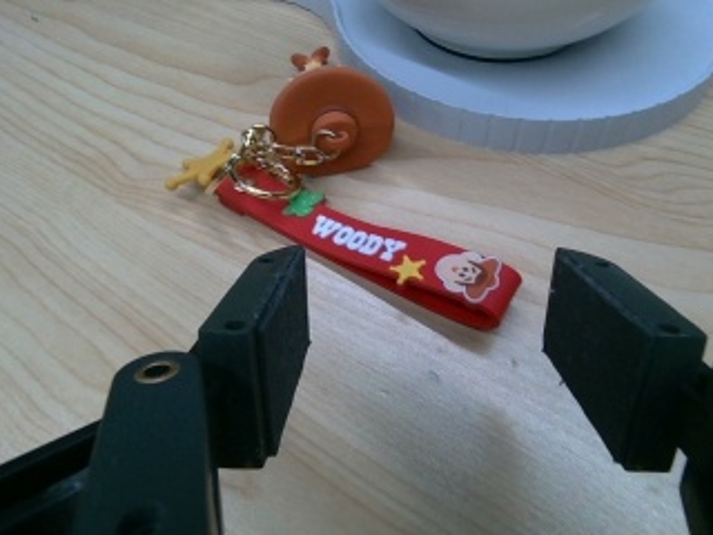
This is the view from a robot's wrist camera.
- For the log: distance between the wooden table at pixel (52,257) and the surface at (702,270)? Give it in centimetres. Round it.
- About 21 centimetres.
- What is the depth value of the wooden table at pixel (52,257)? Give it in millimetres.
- The camera is 165 millimetres from the wooden table at pixel (52,257).
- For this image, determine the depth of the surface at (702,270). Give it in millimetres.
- The surface at (702,270) sits about 142 millimetres away.
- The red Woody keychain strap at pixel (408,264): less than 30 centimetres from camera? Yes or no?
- yes
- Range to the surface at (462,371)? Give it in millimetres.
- It's roughly 131 millimetres from the lens.
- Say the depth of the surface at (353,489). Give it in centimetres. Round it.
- That's 12 centimetres.
